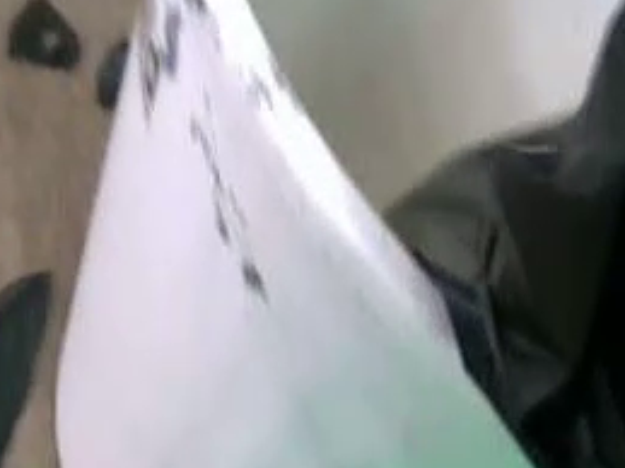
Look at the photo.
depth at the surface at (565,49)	14.7 in
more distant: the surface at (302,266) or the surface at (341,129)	the surface at (341,129)
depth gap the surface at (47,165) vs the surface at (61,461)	3.4 in
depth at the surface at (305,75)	15.7 in
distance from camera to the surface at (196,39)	7.3 in
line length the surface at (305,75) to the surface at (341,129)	1.4 in
